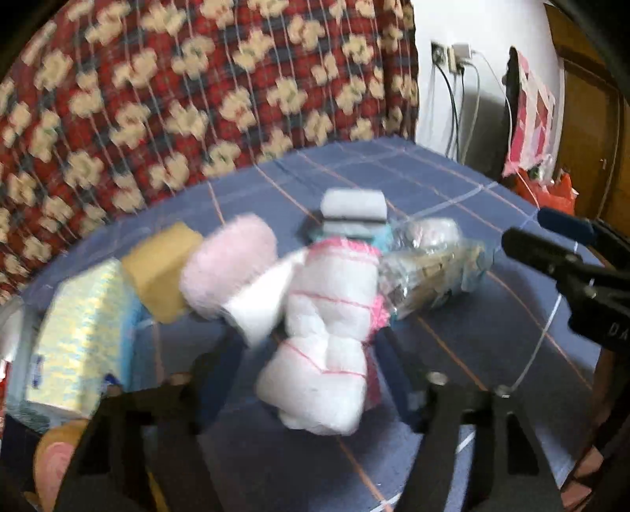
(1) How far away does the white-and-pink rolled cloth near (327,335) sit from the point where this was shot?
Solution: 11.3 centimeters
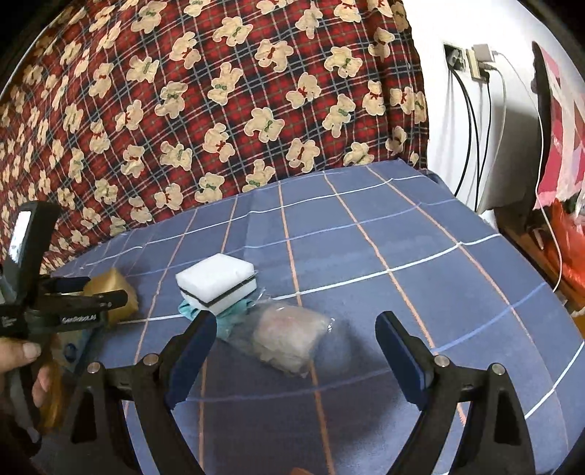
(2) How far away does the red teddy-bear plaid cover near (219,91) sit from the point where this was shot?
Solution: 31.6 centimeters
